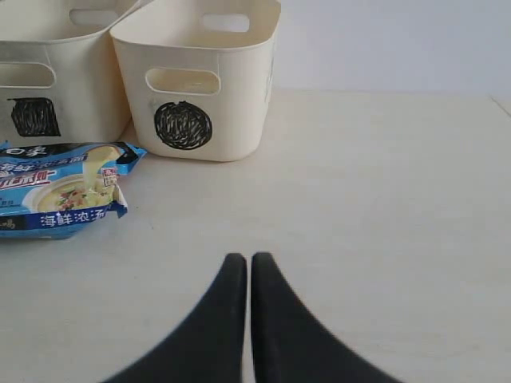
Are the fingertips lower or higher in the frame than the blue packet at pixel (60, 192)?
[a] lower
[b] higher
a

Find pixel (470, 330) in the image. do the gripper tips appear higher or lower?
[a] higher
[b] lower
a

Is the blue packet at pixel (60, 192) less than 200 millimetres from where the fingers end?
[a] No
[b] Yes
a

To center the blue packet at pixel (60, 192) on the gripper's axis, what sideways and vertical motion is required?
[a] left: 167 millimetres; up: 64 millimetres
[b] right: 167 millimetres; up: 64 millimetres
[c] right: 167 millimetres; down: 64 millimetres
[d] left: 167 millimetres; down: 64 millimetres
d

